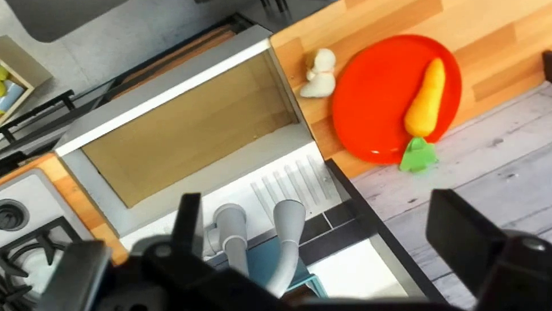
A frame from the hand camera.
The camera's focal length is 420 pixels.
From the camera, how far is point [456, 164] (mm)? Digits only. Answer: 575
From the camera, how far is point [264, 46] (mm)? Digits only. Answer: 559
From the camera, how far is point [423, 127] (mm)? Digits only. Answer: 592
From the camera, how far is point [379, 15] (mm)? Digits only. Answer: 550
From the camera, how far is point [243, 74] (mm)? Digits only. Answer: 646
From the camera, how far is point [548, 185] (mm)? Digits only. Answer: 484
